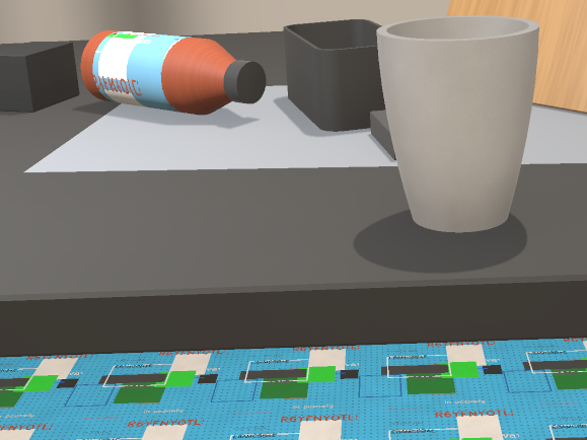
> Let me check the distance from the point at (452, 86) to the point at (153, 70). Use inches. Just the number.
13.4
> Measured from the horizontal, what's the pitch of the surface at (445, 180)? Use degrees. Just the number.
79
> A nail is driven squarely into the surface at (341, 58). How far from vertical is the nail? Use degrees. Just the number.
90
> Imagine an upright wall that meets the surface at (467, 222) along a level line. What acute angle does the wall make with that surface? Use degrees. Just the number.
14
